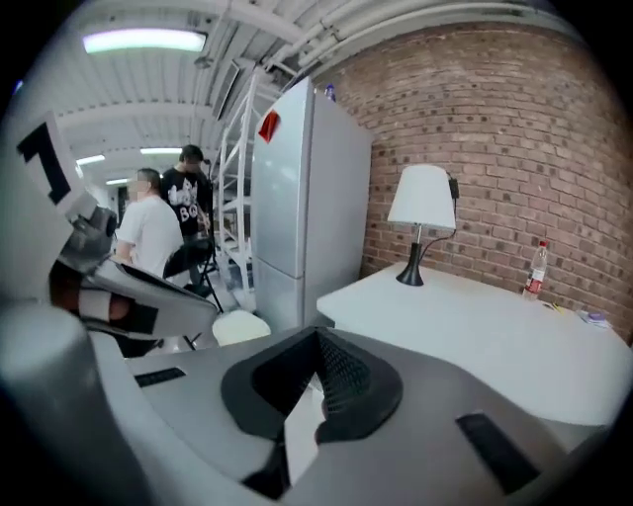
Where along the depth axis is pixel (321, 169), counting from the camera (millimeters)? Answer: 554 mm
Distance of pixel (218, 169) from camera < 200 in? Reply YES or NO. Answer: YES
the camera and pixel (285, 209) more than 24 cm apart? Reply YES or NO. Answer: YES
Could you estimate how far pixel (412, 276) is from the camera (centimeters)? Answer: 42.6 cm
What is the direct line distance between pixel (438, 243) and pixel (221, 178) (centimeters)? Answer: 206.1 cm
